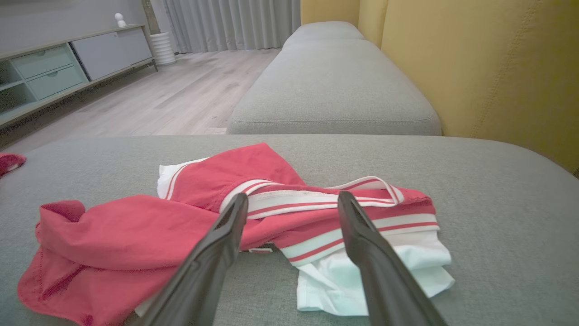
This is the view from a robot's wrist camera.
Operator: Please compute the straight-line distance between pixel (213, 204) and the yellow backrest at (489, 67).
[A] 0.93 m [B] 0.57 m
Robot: B
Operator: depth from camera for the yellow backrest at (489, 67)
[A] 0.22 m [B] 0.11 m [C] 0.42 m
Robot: C
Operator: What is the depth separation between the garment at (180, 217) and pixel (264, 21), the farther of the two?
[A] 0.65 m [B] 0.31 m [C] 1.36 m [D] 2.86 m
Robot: D
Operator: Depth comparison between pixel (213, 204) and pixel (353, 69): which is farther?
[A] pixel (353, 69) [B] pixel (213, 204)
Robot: A
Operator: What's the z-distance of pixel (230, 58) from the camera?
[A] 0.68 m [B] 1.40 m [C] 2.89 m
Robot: C
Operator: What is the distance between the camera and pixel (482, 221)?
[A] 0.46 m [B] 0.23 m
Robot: B
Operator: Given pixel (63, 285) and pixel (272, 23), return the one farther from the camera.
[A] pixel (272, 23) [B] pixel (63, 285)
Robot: A
